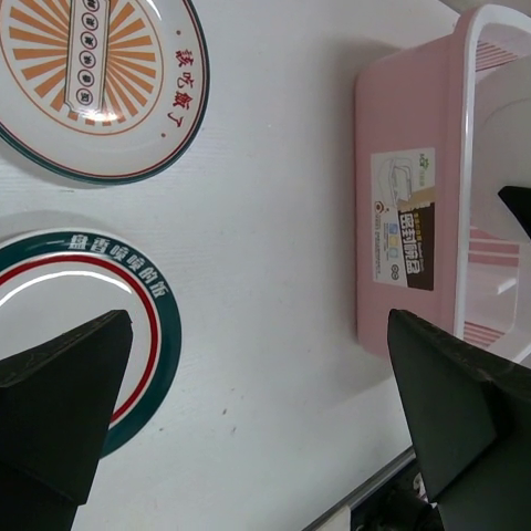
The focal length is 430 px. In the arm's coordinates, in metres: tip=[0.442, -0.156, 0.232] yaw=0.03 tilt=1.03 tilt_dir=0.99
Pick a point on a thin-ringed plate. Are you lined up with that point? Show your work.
Thin-ringed plate: pixel (91, 85)
Spot straight below the gripper: (59, 272)
Gap right in the image ≈ 0.028 m
Gap up in the image ≈ 0.130 m
Image right, in the arm's axes = (cos(yaw), sin(yaw)) = (cos(0.03), sin(0.03)) = (1.000, 0.030)
Image up, in the arm's axes = (-sin(yaw), cos(yaw)) = (-0.030, 1.000)
Move = gap right × image right + gap up × image up = 0.028 × (1.000, 0.030) + 0.130 × (-0.030, 1.000) = (0.024, 0.131) m
Target = tip + move = (0.442, -0.156) + (0.024, 0.131) = (0.466, -0.025) m
Distance to move = √(0.024² + 0.131²) = 0.133 m
Lined up (within 0.02 m)? 0.133 ≥ 0.02, so no
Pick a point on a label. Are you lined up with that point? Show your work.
Label: pixel (404, 196)
Spot straight below the gripper: (59, 272)
Gap right in the image ≈ 0.334 m
Gap up in the image ≈ 0.060 m
Image right, in the arm's axes = (cos(yaw), sin(yaw)) = (cos(0.03), sin(0.03)) = (1.000, 0.030)
Image up, in the arm's axes = (-sin(yaw), cos(yaw)) = (-0.030, 1.000)
Move = gap right × image right + gap up × image up = 0.334 × (1.000, 0.030) + 0.060 × (-0.030, 1.000) = (0.332, 0.070) m
Target = tip + move = (0.442, -0.156) + (0.332, 0.070) = (0.774, -0.086) m
Distance to move = √(0.332² + 0.070²) = 0.339 m
Lined up (within 0.02 m)? 0.339 ≥ 0.02, so no
